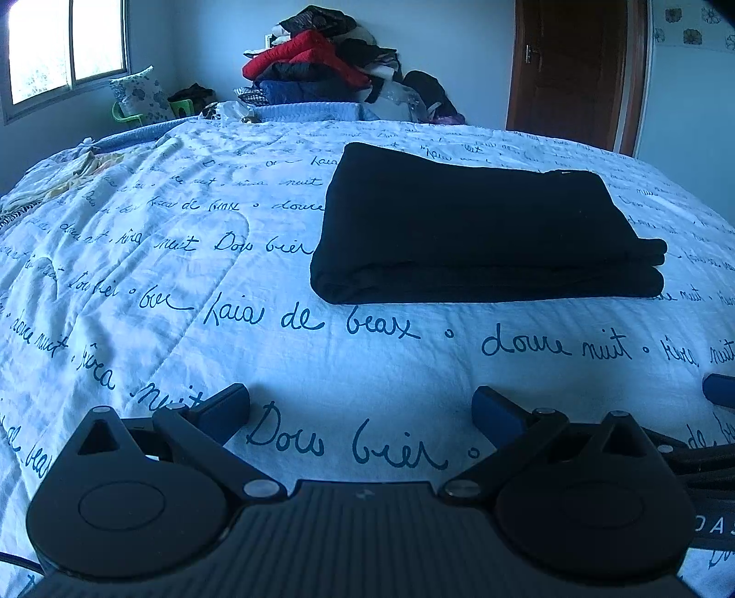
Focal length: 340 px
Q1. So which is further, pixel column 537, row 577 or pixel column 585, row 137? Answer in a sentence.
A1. It's pixel column 585, row 137.

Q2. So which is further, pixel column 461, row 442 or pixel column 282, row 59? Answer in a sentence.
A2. It's pixel column 282, row 59.

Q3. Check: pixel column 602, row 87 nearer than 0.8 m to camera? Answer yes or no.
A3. no

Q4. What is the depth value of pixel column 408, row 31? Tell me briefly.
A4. Looks like 1.8 m.

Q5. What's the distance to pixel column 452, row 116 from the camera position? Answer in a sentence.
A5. The camera is 2.0 m from pixel column 452, row 116.

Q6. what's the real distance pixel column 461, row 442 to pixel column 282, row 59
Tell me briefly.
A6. Somewhere around 2.1 m.

